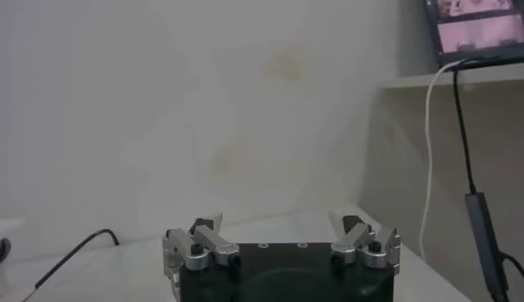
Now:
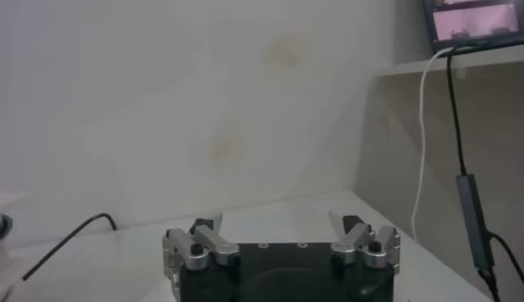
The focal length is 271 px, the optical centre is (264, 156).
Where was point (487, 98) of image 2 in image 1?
[495, 110]
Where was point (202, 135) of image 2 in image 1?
[205, 149]
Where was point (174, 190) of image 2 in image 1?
[177, 205]
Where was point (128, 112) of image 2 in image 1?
[130, 126]
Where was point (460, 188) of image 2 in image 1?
[469, 207]
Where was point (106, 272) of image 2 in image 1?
[106, 291]
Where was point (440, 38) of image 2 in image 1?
[445, 51]
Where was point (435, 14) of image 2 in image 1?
[439, 26]
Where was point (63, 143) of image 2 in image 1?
[66, 158]
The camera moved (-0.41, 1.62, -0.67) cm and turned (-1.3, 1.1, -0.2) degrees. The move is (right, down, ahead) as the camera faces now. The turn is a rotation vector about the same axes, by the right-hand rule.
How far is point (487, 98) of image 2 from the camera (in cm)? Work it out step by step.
Match in image 1: (495, 110)
Lens distortion: small
Corrected for the turn = (495, 110) rotated by (1.3, -1.1, 0.2) degrees = (487, 105)
Shift in y = 105 - 98 = 7 px, too small to triangulate
Depth ≈ 63.8 cm
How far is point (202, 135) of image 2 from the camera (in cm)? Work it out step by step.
Match in image 1: (205, 149)
Lens distortion: small
Corrected for the turn = (205, 149) rotated by (1.3, -1.1, 0.2) degrees = (200, 143)
Shift in y = 143 - 135 = 8 px, too small to triangulate
Depth ≈ 56.7 cm
